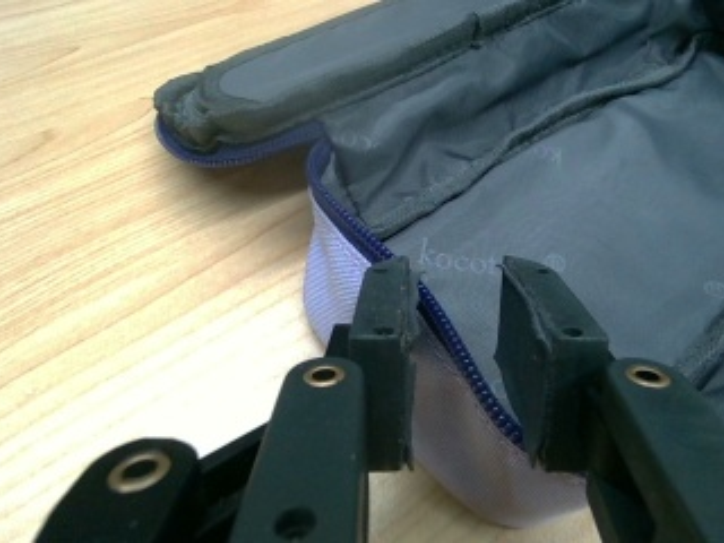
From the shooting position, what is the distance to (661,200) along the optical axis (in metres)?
0.156

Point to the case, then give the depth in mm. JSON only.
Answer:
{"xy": [627, 170], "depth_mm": 164}

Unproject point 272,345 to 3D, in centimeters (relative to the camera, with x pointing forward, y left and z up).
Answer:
(14.6, 2.6, -2.1)

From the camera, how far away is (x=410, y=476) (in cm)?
12.1

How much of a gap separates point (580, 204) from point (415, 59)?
0.072m

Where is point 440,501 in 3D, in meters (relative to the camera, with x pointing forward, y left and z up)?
(0.117, -0.019, -0.056)

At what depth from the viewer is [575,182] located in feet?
0.529

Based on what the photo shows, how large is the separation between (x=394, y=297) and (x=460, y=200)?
0.285 feet

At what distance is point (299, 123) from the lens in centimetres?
14.7

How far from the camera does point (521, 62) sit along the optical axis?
6.62 inches

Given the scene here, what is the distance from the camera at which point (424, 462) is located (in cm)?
11.6

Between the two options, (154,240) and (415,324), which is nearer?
(415,324)

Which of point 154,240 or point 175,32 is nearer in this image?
point 154,240

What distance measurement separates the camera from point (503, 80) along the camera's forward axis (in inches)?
6.52

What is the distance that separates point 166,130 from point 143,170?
31 mm

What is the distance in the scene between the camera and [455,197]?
0.524 ft

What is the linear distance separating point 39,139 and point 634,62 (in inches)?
9.70
